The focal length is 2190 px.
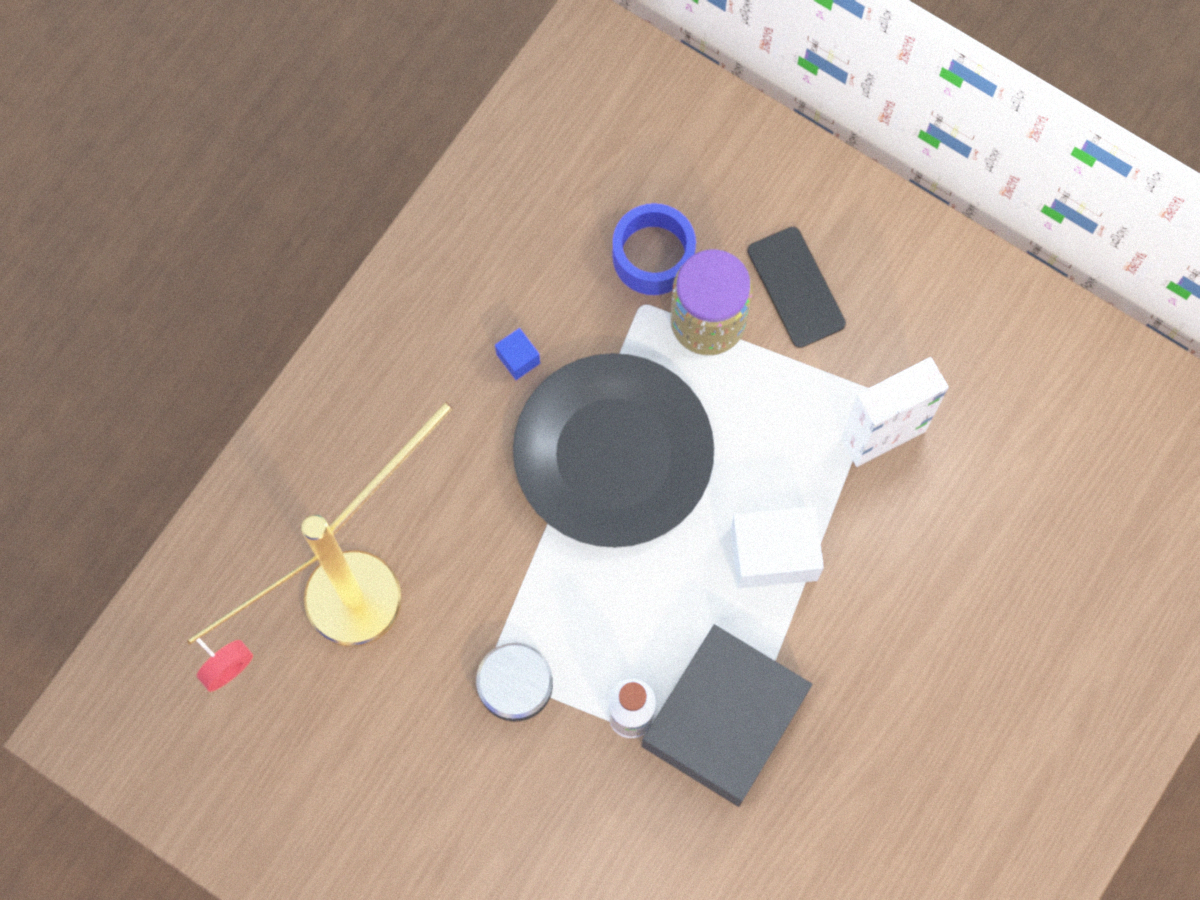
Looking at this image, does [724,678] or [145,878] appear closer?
[724,678]

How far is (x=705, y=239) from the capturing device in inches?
102.89

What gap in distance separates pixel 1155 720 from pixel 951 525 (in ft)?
1.030

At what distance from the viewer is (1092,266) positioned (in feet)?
8.545

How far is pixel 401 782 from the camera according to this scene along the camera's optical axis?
2442 millimetres

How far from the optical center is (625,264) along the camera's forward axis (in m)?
2.554

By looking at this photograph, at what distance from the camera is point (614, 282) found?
8.527 ft

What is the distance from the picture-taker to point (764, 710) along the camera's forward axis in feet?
7.867

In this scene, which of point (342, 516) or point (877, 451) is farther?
point (877, 451)

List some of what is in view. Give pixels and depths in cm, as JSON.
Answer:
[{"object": "block", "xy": [517, 354], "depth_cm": 253.6}]

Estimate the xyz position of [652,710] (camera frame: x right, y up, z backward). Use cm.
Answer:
(5.6, -28.0, -235.9)

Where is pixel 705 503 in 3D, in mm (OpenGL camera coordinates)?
(121, -62, -2526)

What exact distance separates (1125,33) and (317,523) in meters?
1.795

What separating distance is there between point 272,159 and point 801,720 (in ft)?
4.451

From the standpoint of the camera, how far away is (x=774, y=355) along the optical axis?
2574 millimetres

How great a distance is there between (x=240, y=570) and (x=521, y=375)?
39.4 centimetres

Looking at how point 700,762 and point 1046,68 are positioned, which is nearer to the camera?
point 700,762

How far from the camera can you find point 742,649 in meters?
2.416
